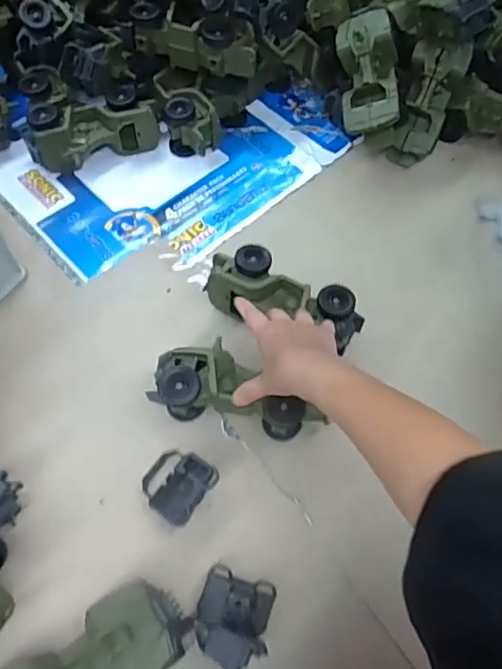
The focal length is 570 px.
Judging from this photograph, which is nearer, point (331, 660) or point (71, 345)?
point (331, 660)

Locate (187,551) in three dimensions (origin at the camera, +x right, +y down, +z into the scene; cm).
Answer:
(-6.7, 22.9, 61.7)

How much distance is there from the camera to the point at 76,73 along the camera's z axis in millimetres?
819

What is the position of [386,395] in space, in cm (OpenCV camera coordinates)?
(10.8, 4.9, 45.6)

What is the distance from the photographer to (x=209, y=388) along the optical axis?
61.1cm

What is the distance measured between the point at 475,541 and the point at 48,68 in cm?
86.7

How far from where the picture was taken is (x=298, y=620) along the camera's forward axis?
22.14 inches

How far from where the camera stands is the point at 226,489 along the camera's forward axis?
647 mm

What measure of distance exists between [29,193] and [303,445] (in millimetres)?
539

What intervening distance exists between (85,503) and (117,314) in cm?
24.0

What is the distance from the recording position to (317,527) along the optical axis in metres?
0.61

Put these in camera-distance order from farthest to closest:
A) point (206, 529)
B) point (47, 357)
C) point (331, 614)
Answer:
1. point (47, 357)
2. point (206, 529)
3. point (331, 614)

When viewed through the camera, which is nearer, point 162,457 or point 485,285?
point 162,457

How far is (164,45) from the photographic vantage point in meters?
0.84

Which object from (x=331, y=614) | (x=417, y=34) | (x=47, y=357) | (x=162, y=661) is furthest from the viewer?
(x=417, y=34)

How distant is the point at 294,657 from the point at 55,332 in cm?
46.3

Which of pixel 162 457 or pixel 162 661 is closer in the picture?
pixel 162 661

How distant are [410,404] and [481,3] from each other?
609mm

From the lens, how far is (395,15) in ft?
2.73

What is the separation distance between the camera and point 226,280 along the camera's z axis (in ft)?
2.27

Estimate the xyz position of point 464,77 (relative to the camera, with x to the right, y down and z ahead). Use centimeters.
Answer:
(31.9, -38.3, 83.1)

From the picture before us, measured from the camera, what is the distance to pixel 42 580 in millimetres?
599

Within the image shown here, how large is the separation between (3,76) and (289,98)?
1.567ft
